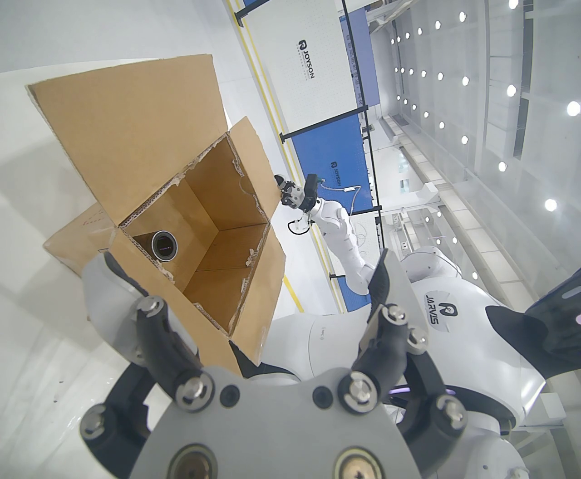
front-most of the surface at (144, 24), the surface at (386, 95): the surface at (144, 24)
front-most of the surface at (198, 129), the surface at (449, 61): the surface at (198, 129)
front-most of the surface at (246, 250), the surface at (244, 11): the surface at (246, 250)
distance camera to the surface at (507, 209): 420 cm
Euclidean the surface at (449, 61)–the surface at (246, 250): 691 cm
